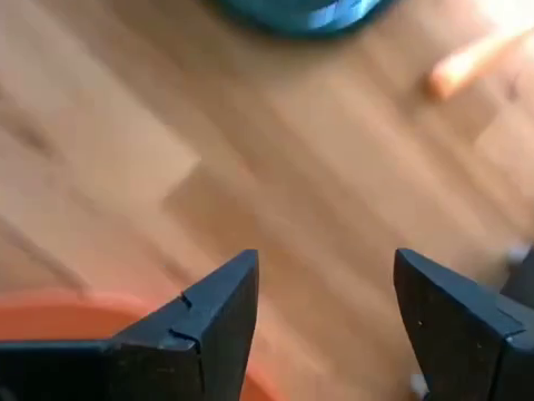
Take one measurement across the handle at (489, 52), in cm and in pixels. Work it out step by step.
Actual size ~ 1.8 cm
Endpoints: (480, 39), (496, 62)
Apparent size = sqrt((496 - 480)**2 + (62 - 39)**2) = 28 px
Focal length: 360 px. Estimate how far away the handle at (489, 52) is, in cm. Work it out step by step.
Depth = focal length * actual size / apparent size = 360 * 1.8 / 28 = 23.1 cm
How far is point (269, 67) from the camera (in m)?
0.21
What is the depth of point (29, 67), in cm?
18.4
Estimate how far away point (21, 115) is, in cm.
18.2
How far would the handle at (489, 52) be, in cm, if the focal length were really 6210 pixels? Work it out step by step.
Depth = focal length * actual size / apparent size = 6210 * 1.8 / 28 = 399.2 cm
